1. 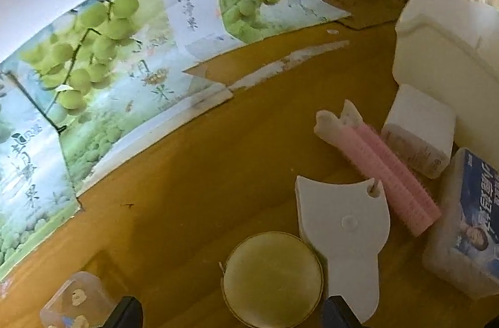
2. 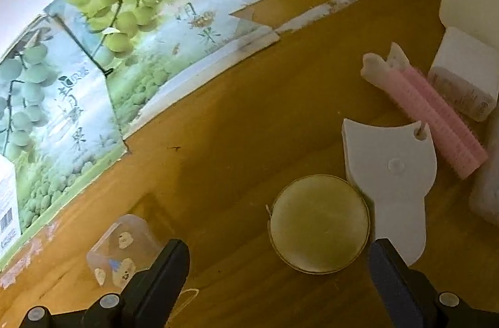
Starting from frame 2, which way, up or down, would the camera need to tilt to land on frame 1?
Up
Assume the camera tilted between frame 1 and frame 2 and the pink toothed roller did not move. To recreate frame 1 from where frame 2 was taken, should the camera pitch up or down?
Up
